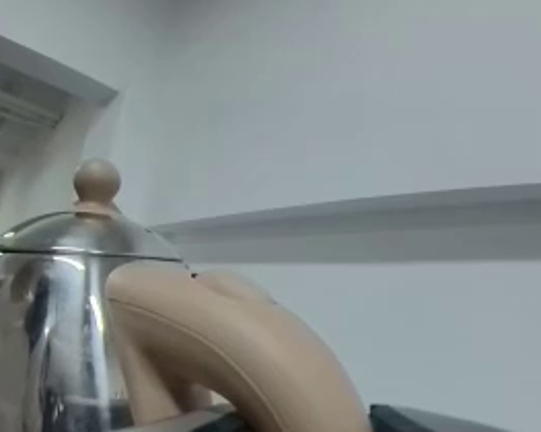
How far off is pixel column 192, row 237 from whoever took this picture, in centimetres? 121.0 centimetres.
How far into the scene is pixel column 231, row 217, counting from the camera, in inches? 36.7 inches.
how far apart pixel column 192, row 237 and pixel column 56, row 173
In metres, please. 1.821 metres.
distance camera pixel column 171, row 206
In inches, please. 43.1 inches.
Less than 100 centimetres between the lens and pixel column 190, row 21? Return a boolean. False
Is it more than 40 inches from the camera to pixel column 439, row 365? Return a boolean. False
